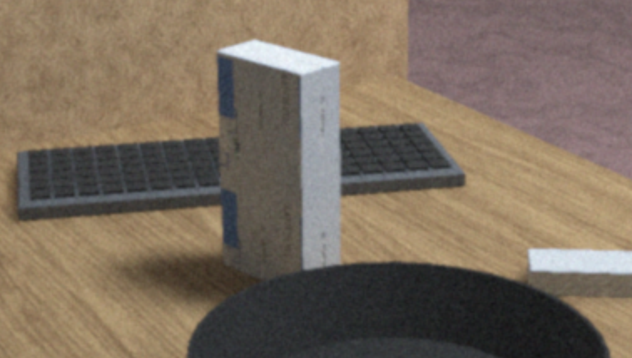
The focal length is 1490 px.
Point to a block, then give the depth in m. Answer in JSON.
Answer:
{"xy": [591, 273], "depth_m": 1.017}

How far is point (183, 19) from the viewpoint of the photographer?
1.36 m

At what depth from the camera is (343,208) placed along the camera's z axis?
3.863ft

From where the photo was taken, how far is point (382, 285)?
37.98 inches

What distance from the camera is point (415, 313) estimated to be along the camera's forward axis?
0.96 metres

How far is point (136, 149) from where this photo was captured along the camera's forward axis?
1.26 meters

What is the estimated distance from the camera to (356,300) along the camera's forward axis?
3.155ft

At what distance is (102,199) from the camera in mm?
1162
